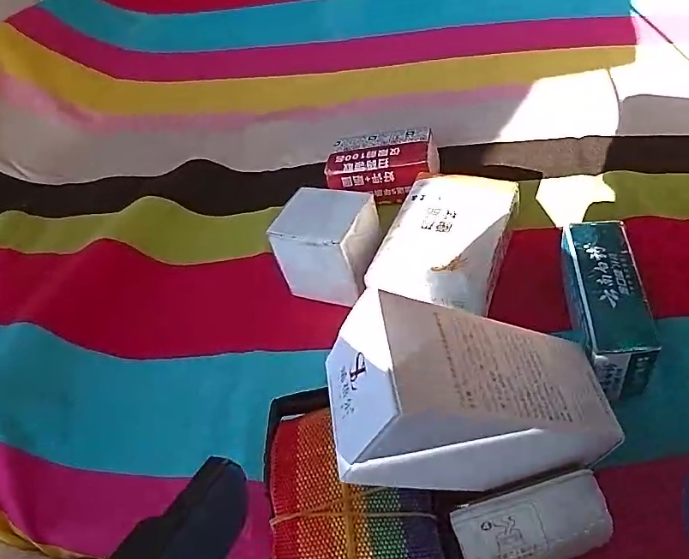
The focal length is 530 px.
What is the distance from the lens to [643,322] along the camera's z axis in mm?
163

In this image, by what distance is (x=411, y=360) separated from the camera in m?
0.13

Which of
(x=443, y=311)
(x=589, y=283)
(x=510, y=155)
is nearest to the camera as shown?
(x=443, y=311)

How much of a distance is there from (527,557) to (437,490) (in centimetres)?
3.4

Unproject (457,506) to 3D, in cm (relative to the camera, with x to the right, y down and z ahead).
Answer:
(3.1, 6.6, 14.2)

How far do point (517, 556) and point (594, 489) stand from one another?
0.03 meters

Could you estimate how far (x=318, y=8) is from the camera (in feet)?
1.49

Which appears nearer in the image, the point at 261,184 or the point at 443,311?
the point at 443,311

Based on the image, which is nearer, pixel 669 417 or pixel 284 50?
pixel 669 417

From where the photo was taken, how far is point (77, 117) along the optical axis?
0.39 m

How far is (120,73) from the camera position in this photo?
430mm

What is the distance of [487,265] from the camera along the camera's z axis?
0.21 meters

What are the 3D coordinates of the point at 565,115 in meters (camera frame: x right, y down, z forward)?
(0.145, -0.115, 0.325)

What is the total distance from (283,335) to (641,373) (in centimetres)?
15.6

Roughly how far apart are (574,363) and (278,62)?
0.38m

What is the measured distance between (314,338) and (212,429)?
6.1 cm

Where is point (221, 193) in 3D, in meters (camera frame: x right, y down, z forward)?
(-0.083, -0.057, 0.341)

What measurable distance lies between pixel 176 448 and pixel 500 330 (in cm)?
15.0

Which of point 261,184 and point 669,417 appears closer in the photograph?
point 669,417

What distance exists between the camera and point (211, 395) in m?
0.23

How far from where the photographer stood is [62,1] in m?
0.42

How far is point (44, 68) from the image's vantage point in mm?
384

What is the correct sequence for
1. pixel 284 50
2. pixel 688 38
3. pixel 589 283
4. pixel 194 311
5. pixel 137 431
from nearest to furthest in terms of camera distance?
pixel 589 283 < pixel 137 431 < pixel 194 311 < pixel 688 38 < pixel 284 50
